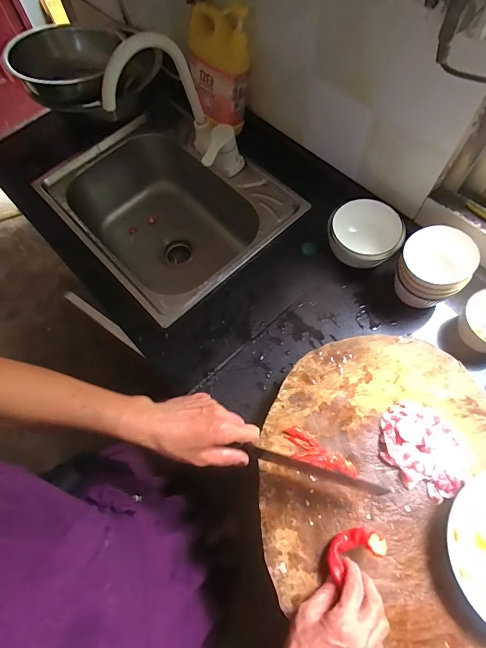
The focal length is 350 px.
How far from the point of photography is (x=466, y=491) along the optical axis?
44.6 centimetres

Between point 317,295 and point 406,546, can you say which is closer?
point 406,546

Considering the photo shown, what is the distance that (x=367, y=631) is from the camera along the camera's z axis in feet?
1.21

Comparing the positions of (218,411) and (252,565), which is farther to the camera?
(252,565)

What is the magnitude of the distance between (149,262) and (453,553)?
87.1 centimetres

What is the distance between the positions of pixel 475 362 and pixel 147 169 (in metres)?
0.93

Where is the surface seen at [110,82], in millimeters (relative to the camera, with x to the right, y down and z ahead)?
(-209, -380, 563)

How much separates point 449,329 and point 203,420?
533mm

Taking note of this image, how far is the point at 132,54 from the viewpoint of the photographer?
58.6 cm

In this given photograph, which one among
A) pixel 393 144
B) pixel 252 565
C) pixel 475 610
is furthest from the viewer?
pixel 252 565

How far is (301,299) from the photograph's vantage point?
2.246 ft

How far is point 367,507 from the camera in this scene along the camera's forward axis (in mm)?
464

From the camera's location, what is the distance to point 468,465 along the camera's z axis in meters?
0.47

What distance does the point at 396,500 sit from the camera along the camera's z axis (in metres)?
0.47

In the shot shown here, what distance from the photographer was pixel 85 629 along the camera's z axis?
0.24m

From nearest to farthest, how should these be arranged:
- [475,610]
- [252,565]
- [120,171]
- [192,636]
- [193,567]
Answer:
[475,610], [192,636], [193,567], [252,565], [120,171]

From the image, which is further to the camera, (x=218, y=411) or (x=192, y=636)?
(x=192, y=636)

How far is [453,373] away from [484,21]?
0.44 metres

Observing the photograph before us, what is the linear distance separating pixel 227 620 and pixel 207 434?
645 millimetres

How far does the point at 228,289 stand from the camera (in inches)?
27.55

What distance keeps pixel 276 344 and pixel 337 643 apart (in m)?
0.41

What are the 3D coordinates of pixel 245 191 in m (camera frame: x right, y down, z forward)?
(0.007, -0.298, 0.802)

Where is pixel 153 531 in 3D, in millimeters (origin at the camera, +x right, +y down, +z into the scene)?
(-121, 281, 477)
